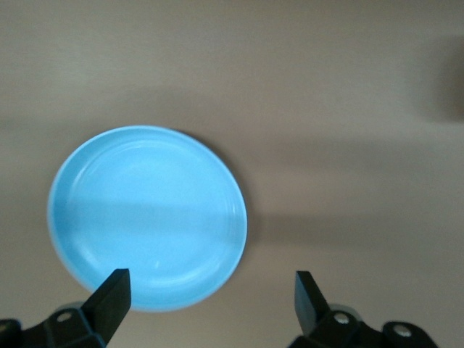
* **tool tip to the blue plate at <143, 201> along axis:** 13.4 cm
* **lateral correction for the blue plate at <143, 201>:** Left by 8.2 cm
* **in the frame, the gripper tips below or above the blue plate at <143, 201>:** Below
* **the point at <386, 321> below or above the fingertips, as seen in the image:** Below
